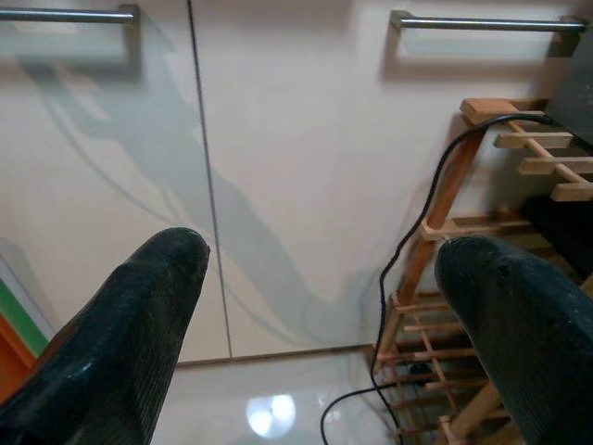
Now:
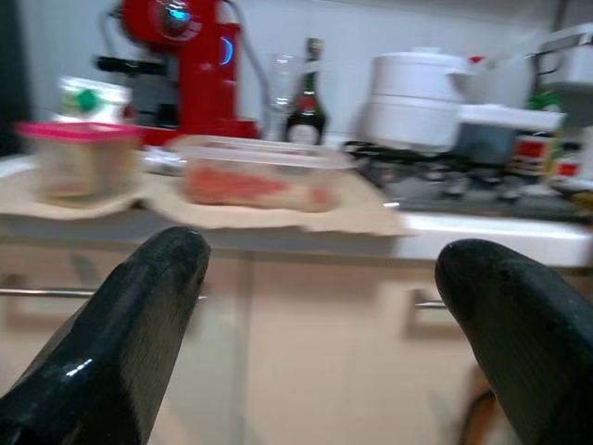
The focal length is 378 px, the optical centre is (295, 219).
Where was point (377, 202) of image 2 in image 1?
out of view
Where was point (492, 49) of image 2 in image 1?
out of view
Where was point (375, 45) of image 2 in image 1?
out of view
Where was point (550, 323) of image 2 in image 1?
on the gripper
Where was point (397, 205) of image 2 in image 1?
out of view
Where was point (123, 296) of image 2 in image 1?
on the gripper
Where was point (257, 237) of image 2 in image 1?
out of view
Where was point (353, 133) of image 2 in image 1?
out of view
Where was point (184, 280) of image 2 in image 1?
on the gripper
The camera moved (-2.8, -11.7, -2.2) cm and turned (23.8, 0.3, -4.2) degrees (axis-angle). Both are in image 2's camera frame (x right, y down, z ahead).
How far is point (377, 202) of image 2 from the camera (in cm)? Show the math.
In image 1: out of view, so can't triangulate
Depth ~ 43.7 cm
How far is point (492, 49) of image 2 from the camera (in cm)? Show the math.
In image 1: out of view, so can't triangulate
Depth ~ 86.8 cm
